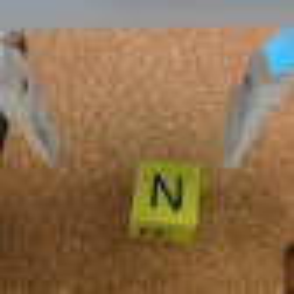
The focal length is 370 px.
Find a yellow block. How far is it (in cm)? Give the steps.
Pixel: (166, 201)
Endpoints: (136, 198), (198, 206)
Size in pixels = √((198 − 136)² + (206 − 198)²) = 63 px
Physical size ≈ 3.3 cm
Depth = focal length × physical size ÷ size in pixels = 370 × 3.3 ÷ 63 = 19.4 cm
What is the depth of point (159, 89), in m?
0.271
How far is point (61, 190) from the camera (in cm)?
22.8
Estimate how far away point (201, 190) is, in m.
0.232
